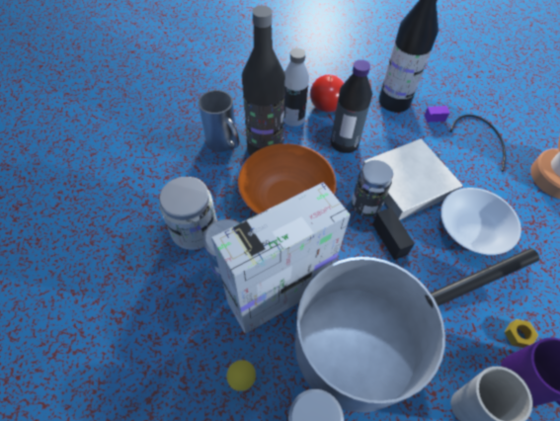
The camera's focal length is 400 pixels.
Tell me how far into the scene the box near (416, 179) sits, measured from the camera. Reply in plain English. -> The box near (416, 179) has a depth from the camera of 786 mm.
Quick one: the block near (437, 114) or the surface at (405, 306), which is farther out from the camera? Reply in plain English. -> Ranking the surface at (405, 306) and the block near (437, 114) by depth, the farther comes out as the block near (437, 114).
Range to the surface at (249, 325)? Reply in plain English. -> Relative to the camera, the surface at (249, 325) sits at a depth of 626 mm.
